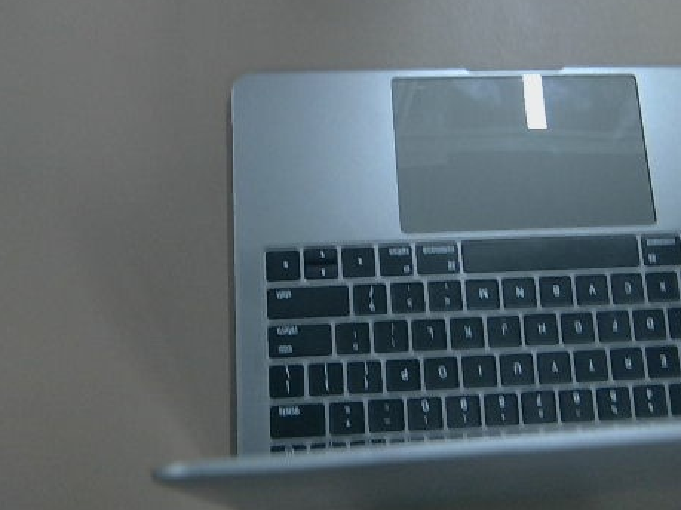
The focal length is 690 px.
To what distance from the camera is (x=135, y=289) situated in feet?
1.15

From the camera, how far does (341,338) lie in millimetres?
343

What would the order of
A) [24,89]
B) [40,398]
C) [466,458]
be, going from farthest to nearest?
1. [24,89]
2. [40,398]
3. [466,458]

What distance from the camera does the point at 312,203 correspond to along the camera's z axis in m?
0.35

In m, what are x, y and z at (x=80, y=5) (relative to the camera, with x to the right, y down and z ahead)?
(-0.141, -0.136, 0.371)

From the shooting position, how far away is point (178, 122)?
36.5cm

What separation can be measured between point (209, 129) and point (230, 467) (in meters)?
0.21

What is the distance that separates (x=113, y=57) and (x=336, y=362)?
20.1cm

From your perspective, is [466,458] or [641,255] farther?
[641,255]

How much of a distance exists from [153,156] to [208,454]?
15.3 cm

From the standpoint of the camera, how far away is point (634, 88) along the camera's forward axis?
1.224ft

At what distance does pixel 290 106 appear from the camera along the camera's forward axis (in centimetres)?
36.2

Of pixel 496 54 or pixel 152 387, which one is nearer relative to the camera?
pixel 152 387

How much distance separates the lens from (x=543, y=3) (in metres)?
0.39

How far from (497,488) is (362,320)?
0.322 ft

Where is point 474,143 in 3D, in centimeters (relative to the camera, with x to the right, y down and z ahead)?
(7.1, -5.9, 36.3)

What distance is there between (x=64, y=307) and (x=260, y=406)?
110 millimetres

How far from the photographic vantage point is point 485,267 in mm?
352

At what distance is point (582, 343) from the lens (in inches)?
13.76

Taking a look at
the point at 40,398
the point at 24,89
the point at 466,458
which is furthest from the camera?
the point at 24,89

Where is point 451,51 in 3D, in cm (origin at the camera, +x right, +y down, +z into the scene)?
(6.2, -11.4, 38.0)

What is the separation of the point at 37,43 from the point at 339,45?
0.530ft
